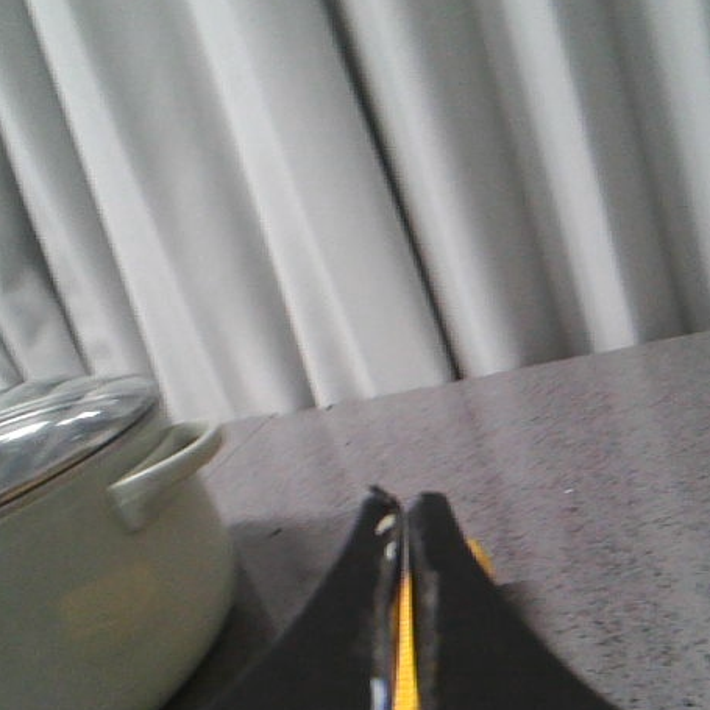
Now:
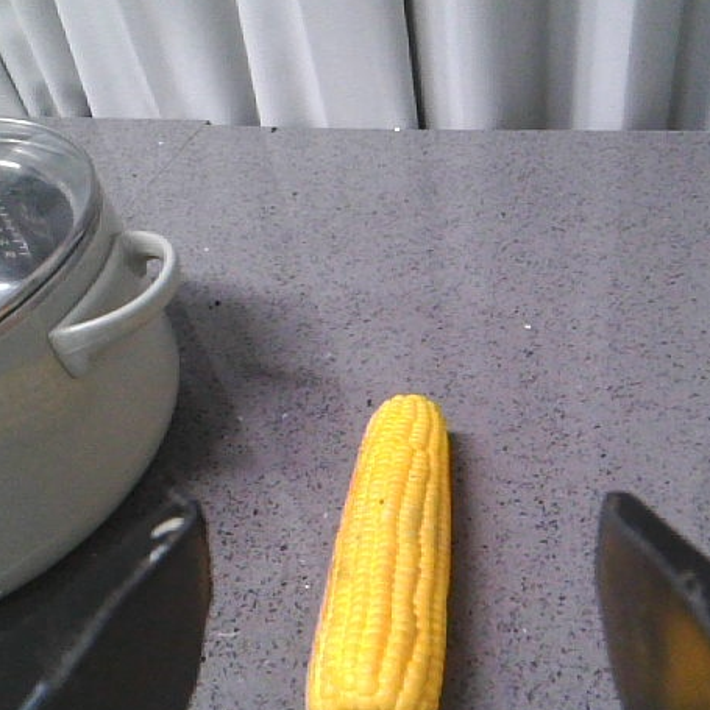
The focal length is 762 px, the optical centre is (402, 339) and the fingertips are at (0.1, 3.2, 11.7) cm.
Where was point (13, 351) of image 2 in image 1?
[70, 501]
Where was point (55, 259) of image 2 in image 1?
[109, 433]
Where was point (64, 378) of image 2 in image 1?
[117, 532]
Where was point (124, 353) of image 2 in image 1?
[174, 521]
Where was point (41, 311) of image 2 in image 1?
[96, 473]
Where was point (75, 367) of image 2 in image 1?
[129, 518]
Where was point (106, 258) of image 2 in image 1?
[158, 443]
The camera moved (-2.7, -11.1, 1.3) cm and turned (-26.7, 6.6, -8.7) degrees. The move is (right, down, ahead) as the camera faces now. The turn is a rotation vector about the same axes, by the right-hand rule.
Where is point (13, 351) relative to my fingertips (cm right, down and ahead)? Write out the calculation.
Same point in image 1: (70, 501)
Lens distortion: small
Corrected for the turn = (70, 501) rotated by (26.7, -6.6, 8.7) degrees = (-47, 74)
Shift in y = 74 - 351 = -277 px
Pixels from centre = 74 - 339 = -265 px
Depth = (focal length * move down - pixels from centre * move ahead) / shift = (762 * (-11.1) - (-265) * 1.3) / (-277) = (-8458.2 - (-344.5)) / (-277) = -8113.7 / (-277) = 29.3 cm
Right of the camera ~ -14.8 cm
Down from the camera ~ 0.5 cm
From the fingertips = (right, down, depth) - fingertips = (-14.8, 0.5, 29.3) - (0.1, 3.2, 11.7) = (-14.9, -2.7, 17.6) cm
Would the fingertips close on that exact spot? no
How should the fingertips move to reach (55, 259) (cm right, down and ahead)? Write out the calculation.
Same point in image 1: (109, 433)
Lens distortion: small
Corrected for the turn = (109, 433) rotated by (26.7, -6.6, 8.7) degrees = (-6, 2)
Shift in y = 2 - 259 = -257 px
Pixels from centre = 2 - 339 = -337 px
Depth = (focal length * move down - pixels from centre * move ahead) / shift = (762 * (-11.1) - (-337) * 1.3) / (-257) = (-8458.2 - (-438.1)) / (-257) = -8020.1 / (-257) = 31.2 cm
Right of the camera = (x - centre x) * depth / focal length = (55 - 402) * 31.2 / 762 = -14.2 cm
Down from the camera = (y - centre y) * depth / focal length = (259 - 339) * 31.2 / 762 = -3.3 cm
From the fingertips = (right, down, depth) - fingertips = (-14.2, -3.3, 31.2) - (0.1, 3.2, 11.7) = (-14.3, -6.5, 19.5) cm
Would the fingertips close on that exact spot? no
